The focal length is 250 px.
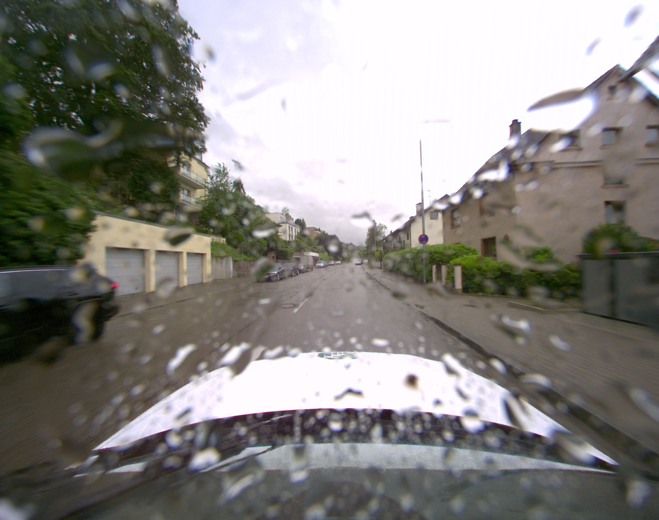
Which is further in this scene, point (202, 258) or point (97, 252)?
point (202, 258)

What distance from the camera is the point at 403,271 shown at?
2014 centimetres

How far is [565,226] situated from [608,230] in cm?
225

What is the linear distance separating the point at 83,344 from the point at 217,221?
2465 cm

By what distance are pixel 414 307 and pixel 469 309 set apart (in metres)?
1.48

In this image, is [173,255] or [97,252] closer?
[97,252]

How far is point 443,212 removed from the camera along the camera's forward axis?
23.2 meters

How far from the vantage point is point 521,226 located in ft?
43.5

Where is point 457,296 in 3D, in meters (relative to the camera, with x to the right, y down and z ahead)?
(4.57, 1.40, 9.14)

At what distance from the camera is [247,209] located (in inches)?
1518

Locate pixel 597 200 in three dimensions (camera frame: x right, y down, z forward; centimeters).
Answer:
(1389, -300, 1300)

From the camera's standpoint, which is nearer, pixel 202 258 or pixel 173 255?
pixel 173 255

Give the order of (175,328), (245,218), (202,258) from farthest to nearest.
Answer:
(245,218) → (202,258) → (175,328)

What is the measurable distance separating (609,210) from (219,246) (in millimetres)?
29486

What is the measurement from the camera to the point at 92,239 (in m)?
9.92

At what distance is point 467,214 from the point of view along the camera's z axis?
1873 centimetres

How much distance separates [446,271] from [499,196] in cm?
680

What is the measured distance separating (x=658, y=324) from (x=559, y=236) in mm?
11028

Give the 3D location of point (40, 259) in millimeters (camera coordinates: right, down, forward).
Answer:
(-9095, 32, 7626)

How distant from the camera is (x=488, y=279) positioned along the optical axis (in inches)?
413

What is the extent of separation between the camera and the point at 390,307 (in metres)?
7.73

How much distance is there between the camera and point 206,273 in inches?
757

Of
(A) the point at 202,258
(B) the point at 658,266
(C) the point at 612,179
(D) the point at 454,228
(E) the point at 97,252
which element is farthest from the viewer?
(D) the point at 454,228
